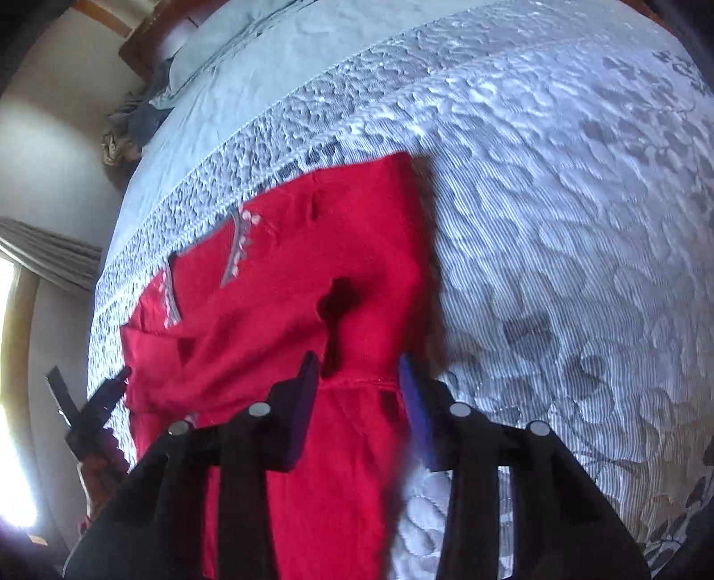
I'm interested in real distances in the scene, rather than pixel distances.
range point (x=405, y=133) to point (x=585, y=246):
15.6 cm
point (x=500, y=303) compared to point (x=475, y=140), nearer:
point (x=500, y=303)
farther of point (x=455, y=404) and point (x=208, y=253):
point (x=208, y=253)
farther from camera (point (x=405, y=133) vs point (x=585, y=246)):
point (x=405, y=133)
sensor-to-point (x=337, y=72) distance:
27.3 cm
